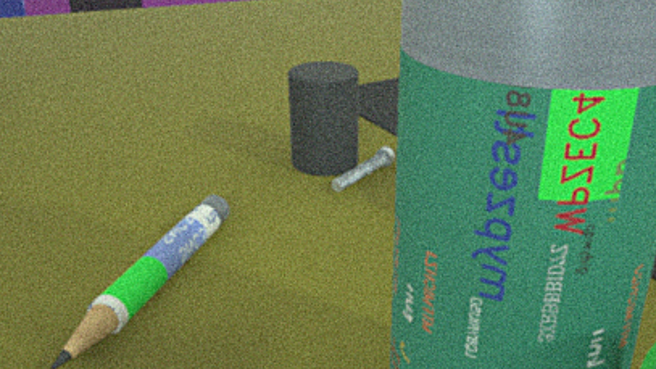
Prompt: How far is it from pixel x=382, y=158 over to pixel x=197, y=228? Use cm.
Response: 10

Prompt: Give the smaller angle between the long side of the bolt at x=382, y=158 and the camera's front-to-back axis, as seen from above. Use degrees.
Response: 38

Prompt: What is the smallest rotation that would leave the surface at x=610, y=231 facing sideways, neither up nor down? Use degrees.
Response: 0

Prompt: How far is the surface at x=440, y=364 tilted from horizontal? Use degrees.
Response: 90

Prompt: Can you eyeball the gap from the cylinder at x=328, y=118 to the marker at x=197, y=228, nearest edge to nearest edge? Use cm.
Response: 5

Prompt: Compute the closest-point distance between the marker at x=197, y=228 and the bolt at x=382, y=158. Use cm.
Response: 5

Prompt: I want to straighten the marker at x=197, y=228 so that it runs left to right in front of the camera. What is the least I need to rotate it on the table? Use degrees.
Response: 72

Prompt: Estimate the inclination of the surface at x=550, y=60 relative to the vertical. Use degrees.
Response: 0

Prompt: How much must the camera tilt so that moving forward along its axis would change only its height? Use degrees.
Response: 64

